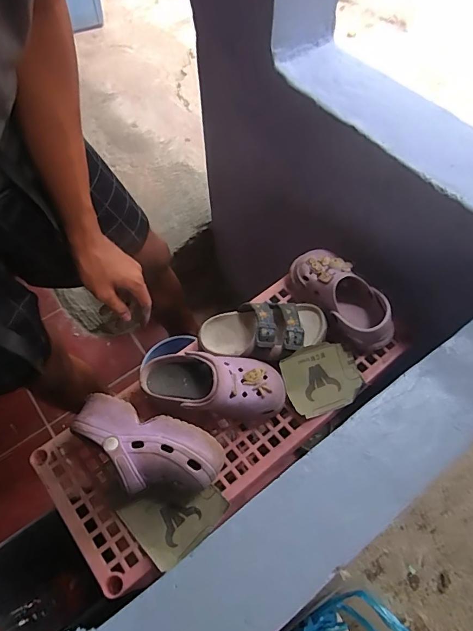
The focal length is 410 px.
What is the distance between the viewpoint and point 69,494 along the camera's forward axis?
0.51 metres

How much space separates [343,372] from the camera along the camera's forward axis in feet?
1.98

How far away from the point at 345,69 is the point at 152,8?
209.1cm

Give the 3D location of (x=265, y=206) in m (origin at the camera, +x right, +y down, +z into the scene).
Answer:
(0.067, -0.249, 0.973)

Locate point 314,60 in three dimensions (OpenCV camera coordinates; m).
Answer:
(0.122, -0.396, 0.678)

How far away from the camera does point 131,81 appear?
5.547 feet

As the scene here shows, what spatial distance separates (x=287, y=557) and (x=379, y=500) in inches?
4.27

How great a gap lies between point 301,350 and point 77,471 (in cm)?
35.1

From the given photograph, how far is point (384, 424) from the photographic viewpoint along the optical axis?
1.393 feet

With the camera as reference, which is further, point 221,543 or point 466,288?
point 466,288

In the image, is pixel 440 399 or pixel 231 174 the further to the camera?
pixel 231 174

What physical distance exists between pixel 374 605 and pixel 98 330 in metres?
1.03

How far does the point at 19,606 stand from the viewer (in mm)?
658

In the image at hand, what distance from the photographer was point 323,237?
87.8 centimetres

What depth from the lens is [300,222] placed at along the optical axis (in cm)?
91.7

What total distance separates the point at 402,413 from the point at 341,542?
0.487ft

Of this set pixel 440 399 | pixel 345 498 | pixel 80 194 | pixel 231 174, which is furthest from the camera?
pixel 231 174

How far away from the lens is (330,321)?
62.6cm

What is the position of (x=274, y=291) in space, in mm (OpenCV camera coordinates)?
(63, -37, 688)

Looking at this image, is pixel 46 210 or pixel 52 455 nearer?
pixel 46 210

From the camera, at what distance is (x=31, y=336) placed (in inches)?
22.05

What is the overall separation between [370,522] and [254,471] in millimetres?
187

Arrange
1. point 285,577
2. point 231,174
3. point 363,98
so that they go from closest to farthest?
point 285,577 < point 363,98 < point 231,174
